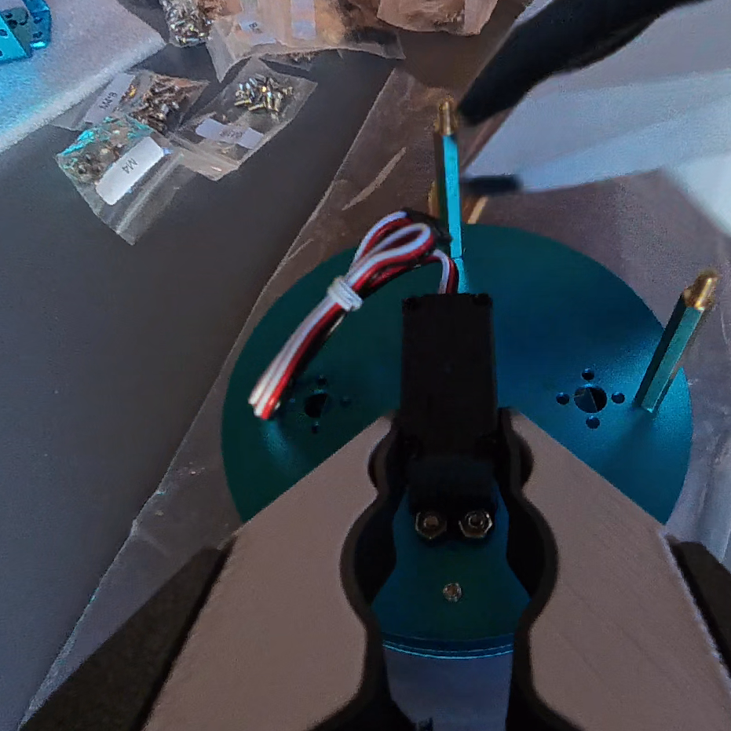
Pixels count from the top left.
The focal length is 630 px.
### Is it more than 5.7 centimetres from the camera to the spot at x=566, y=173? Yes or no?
yes

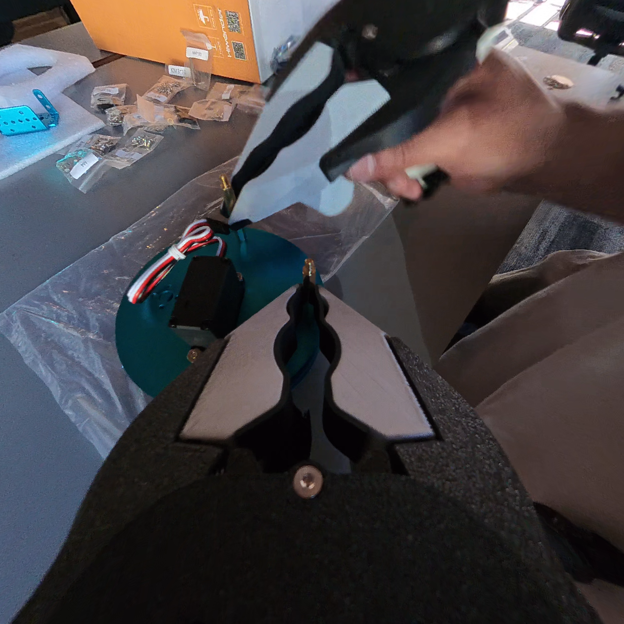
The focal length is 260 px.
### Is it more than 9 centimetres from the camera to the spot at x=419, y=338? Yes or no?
yes

